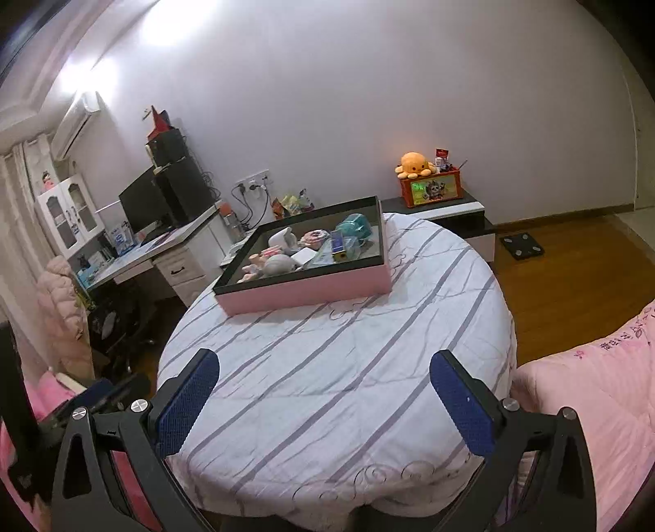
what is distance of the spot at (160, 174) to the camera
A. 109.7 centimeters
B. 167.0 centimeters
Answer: A
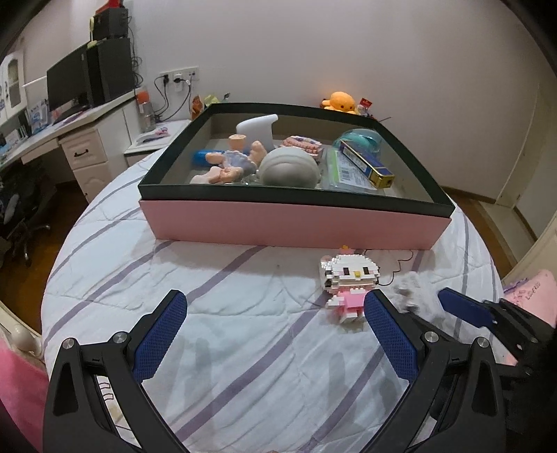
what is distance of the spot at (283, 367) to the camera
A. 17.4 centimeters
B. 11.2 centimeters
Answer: B
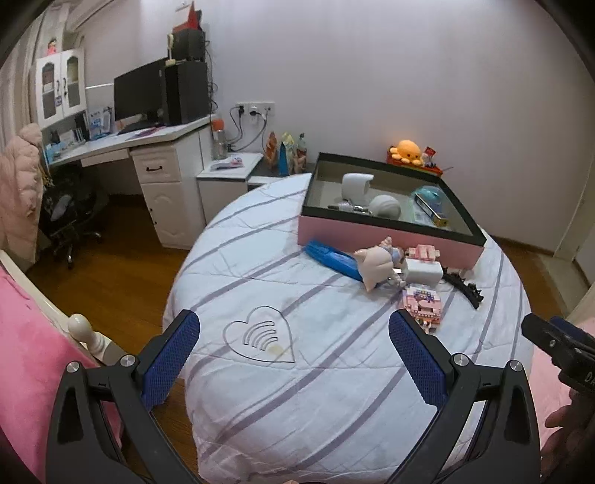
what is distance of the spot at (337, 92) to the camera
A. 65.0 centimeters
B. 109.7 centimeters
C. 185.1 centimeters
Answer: B
